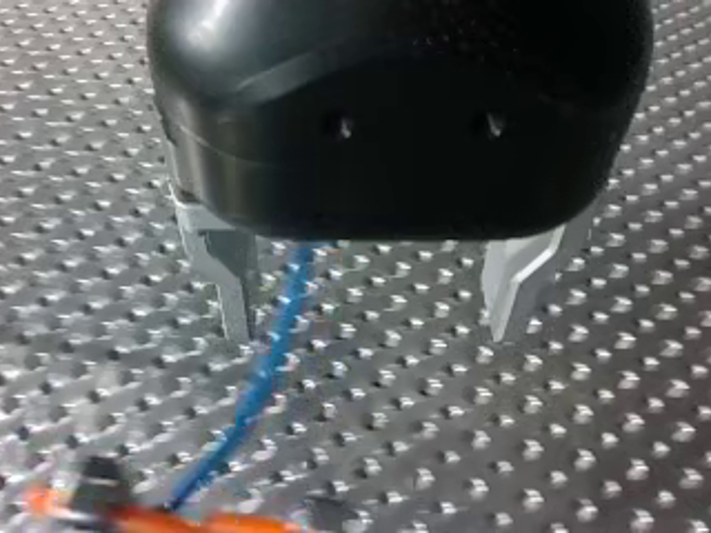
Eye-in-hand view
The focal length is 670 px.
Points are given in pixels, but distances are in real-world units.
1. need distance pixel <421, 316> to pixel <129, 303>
129 mm.
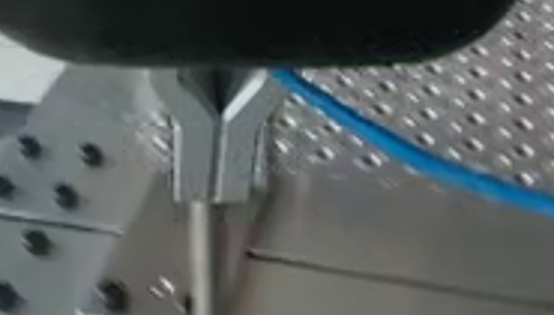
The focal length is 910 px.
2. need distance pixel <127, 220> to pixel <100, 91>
102 mm.
